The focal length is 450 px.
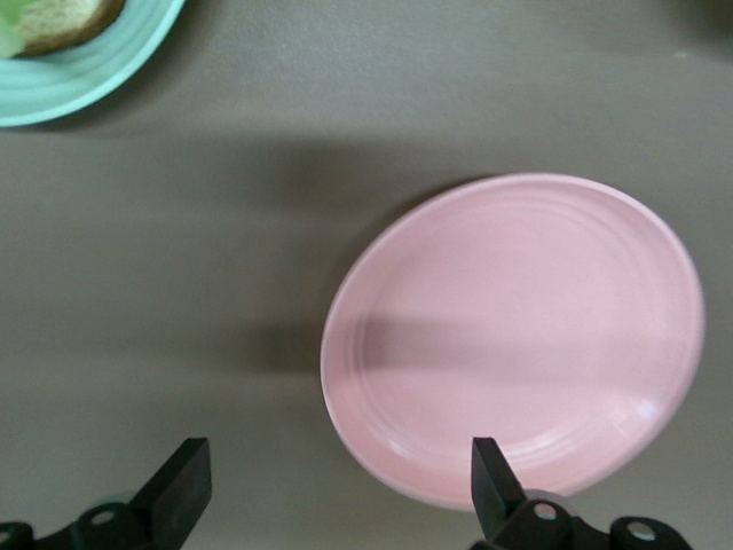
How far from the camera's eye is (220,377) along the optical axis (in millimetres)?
251

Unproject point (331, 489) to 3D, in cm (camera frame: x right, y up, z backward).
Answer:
(-2.5, -13.5, -28.5)

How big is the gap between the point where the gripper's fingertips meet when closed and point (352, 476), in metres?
0.13

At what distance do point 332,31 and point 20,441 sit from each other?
28.6 cm

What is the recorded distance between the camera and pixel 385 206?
0.22 metres

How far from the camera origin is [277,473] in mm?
278

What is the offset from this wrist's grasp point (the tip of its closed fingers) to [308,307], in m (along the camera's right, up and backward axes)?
(-0.023, 0.047, -0.075)

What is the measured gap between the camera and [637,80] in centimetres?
20.6

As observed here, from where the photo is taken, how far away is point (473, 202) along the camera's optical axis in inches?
8.29

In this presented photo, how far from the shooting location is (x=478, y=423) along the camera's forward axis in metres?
0.27

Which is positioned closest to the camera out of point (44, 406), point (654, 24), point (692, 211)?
point (654, 24)

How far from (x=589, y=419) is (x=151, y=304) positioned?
0.848ft

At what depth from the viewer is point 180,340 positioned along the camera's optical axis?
24.1 centimetres

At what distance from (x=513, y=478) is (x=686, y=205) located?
19.1 centimetres

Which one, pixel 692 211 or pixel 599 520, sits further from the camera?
pixel 599 520

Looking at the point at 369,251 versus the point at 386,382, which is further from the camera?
the point at 386,382

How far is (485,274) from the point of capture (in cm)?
23.3

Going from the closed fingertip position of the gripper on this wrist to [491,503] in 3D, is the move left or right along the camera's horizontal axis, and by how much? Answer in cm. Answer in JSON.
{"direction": "right", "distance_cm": 4.4}

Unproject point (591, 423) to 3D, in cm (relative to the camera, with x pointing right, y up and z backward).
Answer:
(13.2, -8.6, -26.4)

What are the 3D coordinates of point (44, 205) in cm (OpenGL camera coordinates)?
(-15.7, 3.6, -21.2)

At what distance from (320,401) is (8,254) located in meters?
0.18

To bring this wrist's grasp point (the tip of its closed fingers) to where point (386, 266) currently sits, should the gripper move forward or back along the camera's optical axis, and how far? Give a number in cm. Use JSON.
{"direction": "forward", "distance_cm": 5.5}

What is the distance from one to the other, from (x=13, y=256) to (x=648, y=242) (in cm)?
31.5

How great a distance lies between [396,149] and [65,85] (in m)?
0.14

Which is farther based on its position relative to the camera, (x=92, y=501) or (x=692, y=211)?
(x=92, y=501)

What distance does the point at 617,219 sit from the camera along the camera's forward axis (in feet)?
0.70

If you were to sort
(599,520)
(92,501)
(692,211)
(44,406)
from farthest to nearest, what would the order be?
(599,520) → (92,501) → (44,406) → (692,211)
